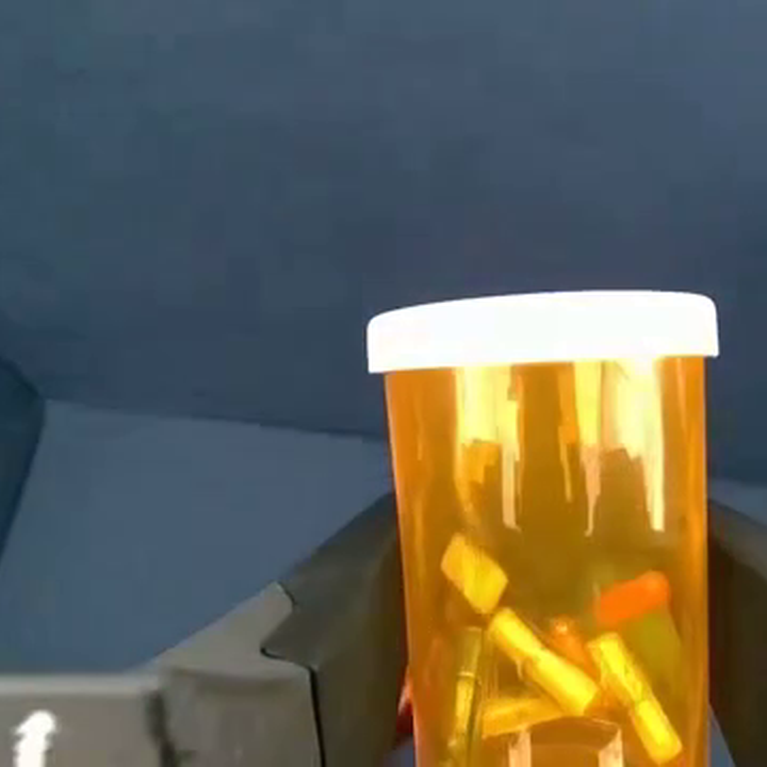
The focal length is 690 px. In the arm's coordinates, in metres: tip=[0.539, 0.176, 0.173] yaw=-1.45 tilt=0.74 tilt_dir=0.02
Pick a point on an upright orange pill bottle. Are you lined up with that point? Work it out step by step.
Upright orange pill bottle: pixel (544, 523)
Spot straight below the gripper: (533, 511)
Gap right in the picture ≈ -0.004 m
Gap up in the picture ≈ -0.009 m
Picture right, in the arm's axes = (cos(yaw), sin(yaw)) = (cos(-1.45), sin(-1.45)) = (0.121, -0.993)
Picture up, in the arm's axes = (-sin(yaw), cos(yaw)) = (0.993, 0.121)
Move = gap right × picture right + gap up × picture up = -0.004 × (0.121, -0.993) + (-0.009) × (0.993, 0.121) = (-0.009, 0.003) m
New position = tip + move = (0.539, 0.176) + (-0.009, 0.003) = (0.530, 0.179) m
Length of the move = √((-0.009)² + 0.003²) = 0.009 m
Lined up (within 0.02 m)? 0.009 < 0.02, so yes
